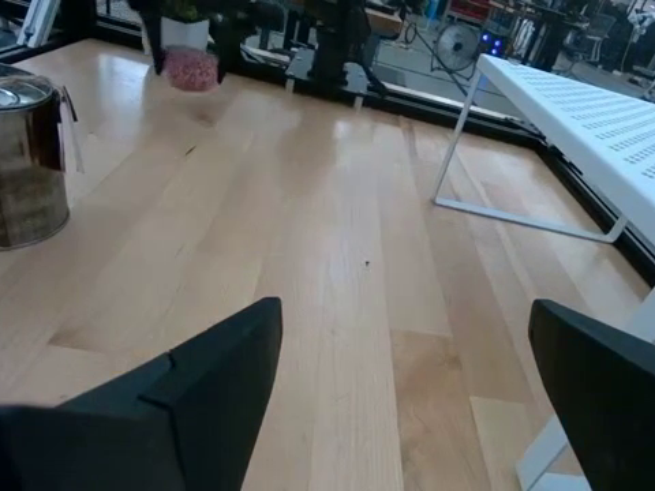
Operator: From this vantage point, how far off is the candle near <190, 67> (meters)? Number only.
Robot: 0.516
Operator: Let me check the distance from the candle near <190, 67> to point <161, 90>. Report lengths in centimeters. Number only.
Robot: 6.0
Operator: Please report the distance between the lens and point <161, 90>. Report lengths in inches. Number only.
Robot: 21.8
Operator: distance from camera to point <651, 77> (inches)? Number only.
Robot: 143.4
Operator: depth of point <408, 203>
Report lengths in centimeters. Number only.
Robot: 45.2
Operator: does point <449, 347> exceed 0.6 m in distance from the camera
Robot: no
